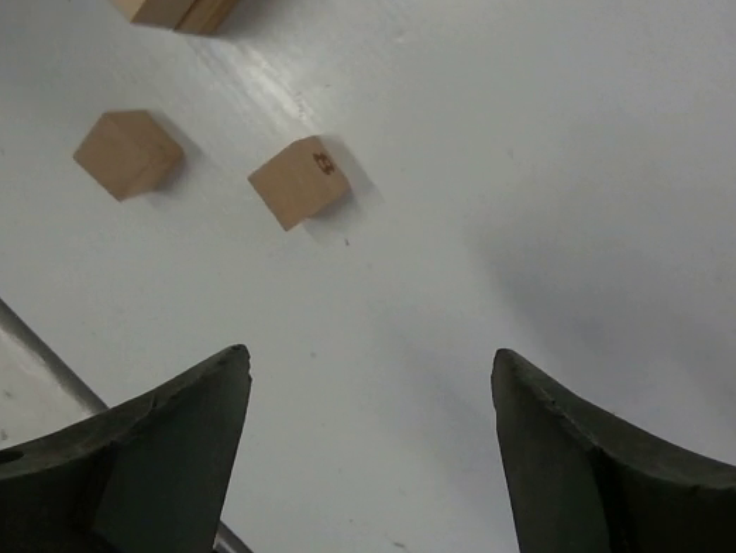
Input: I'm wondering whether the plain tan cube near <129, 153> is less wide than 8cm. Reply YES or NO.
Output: YES.
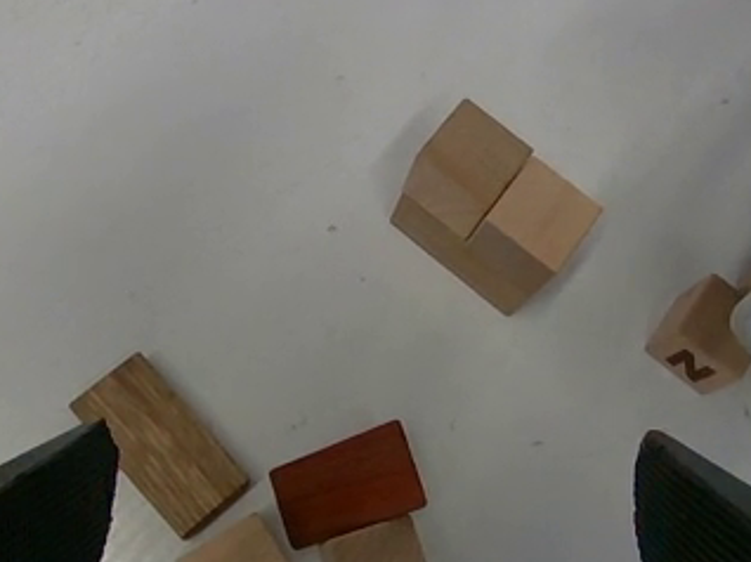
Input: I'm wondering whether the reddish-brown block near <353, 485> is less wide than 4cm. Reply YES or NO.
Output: YES.
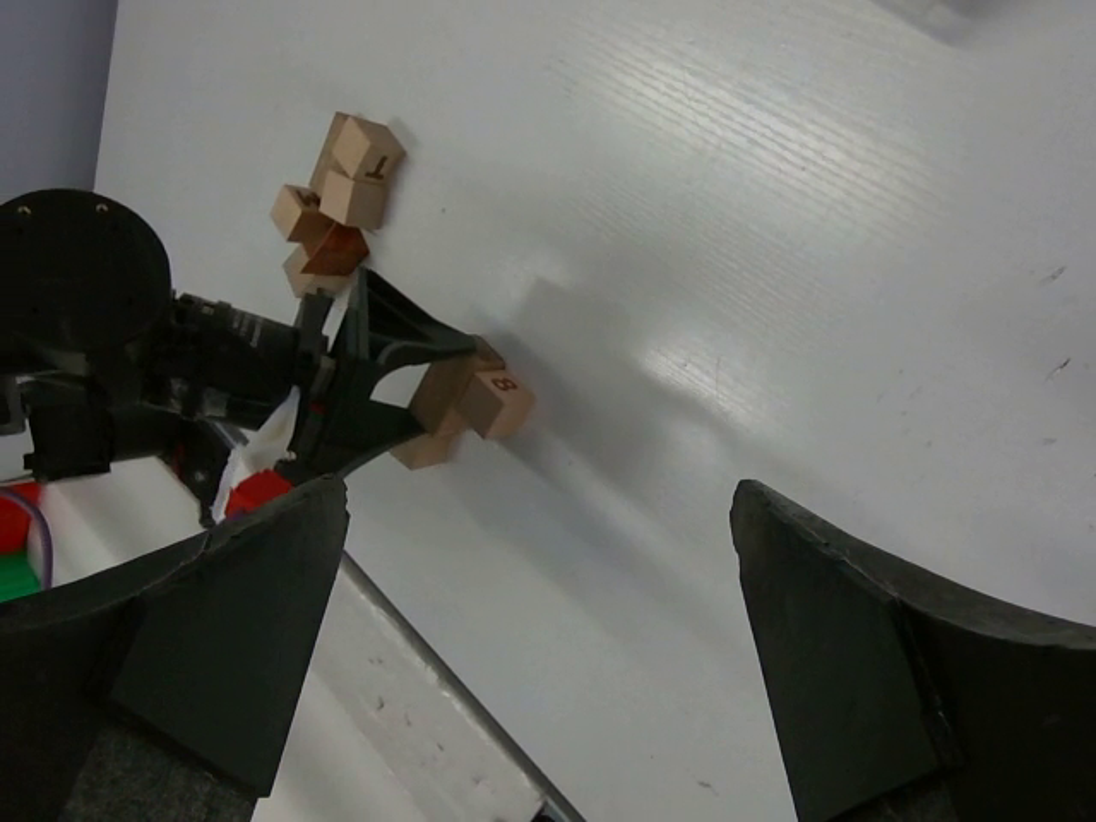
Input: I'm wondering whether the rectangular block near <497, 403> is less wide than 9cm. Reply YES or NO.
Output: YES.
